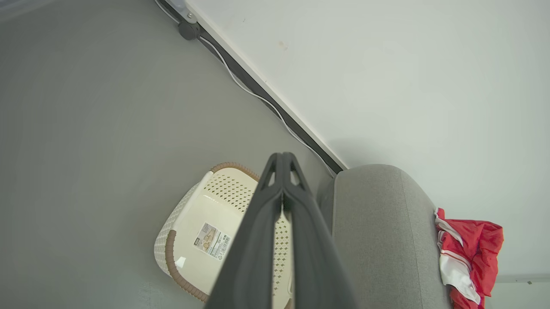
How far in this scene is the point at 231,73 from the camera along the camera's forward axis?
668 millimetres

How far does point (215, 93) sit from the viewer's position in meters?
0.59

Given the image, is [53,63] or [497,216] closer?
[53,63]

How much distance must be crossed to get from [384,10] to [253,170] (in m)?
0.52

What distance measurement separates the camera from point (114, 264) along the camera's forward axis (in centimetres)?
33.3

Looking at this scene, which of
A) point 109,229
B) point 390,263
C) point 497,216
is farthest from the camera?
point 497,216

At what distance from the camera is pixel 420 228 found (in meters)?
0.51

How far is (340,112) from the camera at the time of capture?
0.69m

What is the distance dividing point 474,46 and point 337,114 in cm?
37.3

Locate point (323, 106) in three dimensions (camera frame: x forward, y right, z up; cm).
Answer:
(69.8, 16.2, 14.2)

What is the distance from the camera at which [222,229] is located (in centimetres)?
47.8

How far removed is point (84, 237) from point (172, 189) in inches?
6.27

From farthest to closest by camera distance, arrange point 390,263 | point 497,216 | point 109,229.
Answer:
point 497,216 > point 390,263 > point 109,229

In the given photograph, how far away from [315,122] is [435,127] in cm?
37.0

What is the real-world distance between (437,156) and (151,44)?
91.6cm

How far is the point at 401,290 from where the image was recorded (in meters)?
0.42

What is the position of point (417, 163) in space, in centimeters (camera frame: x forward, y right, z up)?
(73.9, 51.0, -5.2)

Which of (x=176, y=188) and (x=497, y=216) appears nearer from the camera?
(x=176, y=188)

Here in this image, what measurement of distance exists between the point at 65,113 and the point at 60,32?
0.16 meters

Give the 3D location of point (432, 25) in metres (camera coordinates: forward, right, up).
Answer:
(0.457, 0.359, 0.282)

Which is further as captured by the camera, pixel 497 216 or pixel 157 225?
pixel 497 216

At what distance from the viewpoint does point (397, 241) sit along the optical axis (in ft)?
1.58

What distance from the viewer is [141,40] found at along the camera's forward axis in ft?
1.57
